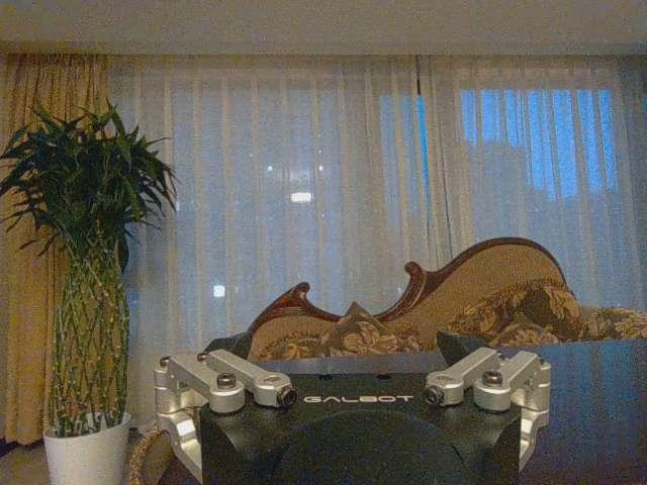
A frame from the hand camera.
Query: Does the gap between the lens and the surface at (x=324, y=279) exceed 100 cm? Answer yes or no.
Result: yes
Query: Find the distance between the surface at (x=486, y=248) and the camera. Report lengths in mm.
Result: 2054 mm
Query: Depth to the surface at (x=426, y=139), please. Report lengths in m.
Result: 2.759 m
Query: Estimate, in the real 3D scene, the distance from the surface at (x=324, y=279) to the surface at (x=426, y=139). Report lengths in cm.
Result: 119.5 cm
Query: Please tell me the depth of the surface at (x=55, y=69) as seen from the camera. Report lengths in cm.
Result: 242.2 cm
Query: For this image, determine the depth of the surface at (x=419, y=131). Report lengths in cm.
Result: 274.6 cm
